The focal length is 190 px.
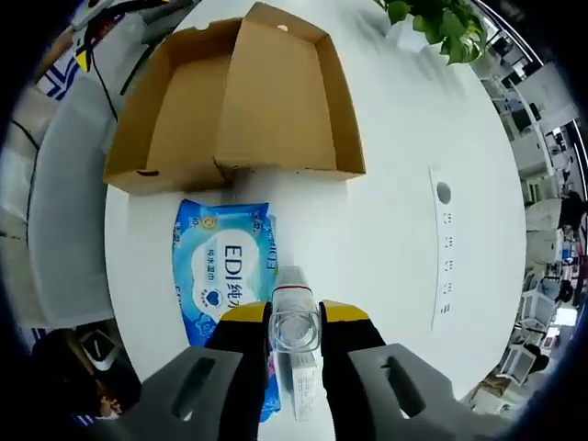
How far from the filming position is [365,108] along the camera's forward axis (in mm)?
270

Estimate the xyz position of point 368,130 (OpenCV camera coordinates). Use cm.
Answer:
(11.5, -13.5, 26.5)

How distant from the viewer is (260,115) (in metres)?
0.182

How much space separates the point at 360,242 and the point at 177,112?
0.347 meters

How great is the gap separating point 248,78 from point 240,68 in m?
0.019

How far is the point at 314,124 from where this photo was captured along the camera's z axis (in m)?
0.230

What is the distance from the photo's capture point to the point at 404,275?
0.244m

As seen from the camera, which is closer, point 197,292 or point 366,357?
point 366,357

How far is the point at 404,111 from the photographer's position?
0.279 m

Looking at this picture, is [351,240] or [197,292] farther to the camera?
[351,240]

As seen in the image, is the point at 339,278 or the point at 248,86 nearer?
the point at 248,86

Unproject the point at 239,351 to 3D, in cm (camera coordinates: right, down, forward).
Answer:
(-2.2, 5.2, 5.9)

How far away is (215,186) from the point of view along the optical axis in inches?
8.87

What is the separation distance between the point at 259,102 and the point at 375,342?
226 millimetres

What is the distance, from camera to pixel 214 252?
0.616ft

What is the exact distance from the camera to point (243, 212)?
201mm

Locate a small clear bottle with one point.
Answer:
(296, 322)

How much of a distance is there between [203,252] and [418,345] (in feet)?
1.220
